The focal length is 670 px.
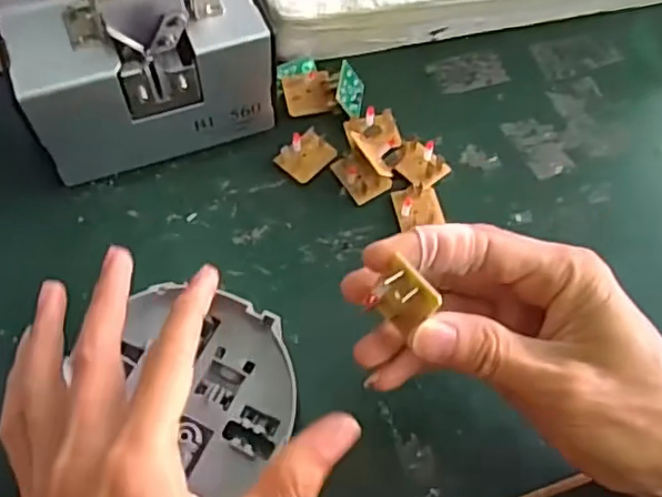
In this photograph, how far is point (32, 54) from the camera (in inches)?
12.20

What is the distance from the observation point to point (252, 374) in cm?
31.0

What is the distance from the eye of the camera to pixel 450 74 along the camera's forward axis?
42.3cm

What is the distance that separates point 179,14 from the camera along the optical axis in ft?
1.030

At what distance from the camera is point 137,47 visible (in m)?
0.315

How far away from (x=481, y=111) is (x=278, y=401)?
0.220 metres

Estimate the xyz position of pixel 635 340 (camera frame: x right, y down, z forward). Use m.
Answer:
(0.111, 0.033, 0.243)

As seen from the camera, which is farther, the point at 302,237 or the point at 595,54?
the point at 595,54

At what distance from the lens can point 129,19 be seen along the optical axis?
0.307m

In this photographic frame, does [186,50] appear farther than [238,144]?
No

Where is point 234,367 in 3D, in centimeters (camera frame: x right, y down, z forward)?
(-4.5, 5.6, 31.1)

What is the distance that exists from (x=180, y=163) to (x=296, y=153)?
0.218ft

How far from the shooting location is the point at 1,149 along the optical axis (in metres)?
0.400

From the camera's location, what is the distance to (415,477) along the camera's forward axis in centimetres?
30.5

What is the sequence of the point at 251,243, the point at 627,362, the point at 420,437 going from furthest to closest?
the point at 251,243, the point at 420,437, the point at 627,362

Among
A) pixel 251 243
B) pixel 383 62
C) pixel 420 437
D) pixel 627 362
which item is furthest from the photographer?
pixel 383 62

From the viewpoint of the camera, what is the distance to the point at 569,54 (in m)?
0.433

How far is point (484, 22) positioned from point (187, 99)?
195 mm

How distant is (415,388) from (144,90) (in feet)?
0.643

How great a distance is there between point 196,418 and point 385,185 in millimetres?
161

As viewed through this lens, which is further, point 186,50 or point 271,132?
point 271,132

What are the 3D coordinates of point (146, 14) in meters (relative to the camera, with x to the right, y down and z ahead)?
(-0.086, -0.108, 0.309)
